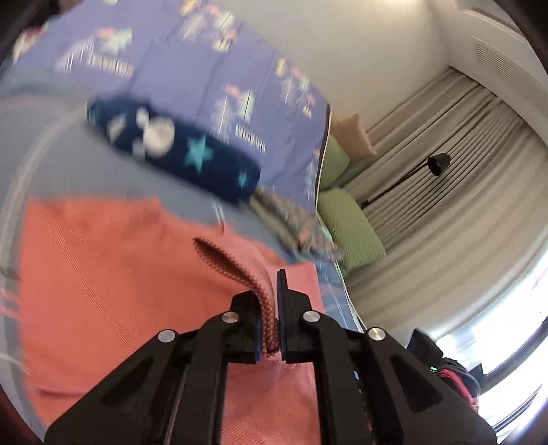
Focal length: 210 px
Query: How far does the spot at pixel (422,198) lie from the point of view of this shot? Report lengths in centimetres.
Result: approx. 109.8cm
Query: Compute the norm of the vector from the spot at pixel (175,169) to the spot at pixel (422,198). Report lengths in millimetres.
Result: approx. 1372mm
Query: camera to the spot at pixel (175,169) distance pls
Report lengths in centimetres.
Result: approx. 31.2cm
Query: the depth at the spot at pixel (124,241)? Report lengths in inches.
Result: approx. 6.6in
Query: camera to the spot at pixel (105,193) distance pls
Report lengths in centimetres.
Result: approx. 18.5cm
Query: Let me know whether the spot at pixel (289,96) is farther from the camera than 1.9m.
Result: nope
